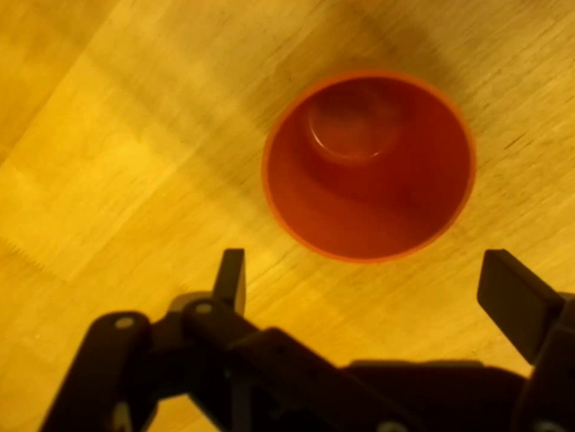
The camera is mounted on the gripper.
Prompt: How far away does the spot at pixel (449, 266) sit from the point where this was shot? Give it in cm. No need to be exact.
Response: 28 centimetres

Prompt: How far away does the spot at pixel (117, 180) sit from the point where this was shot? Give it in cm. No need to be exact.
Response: 27 centimetres

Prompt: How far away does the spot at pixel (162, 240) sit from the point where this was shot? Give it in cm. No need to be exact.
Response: 29 centimetres

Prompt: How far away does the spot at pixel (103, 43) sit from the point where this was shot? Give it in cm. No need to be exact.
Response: 23 centimetres

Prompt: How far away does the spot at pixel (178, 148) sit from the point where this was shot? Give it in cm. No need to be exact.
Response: 25 centimetres

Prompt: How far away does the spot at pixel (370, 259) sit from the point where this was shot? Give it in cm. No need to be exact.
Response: 18 centimetres

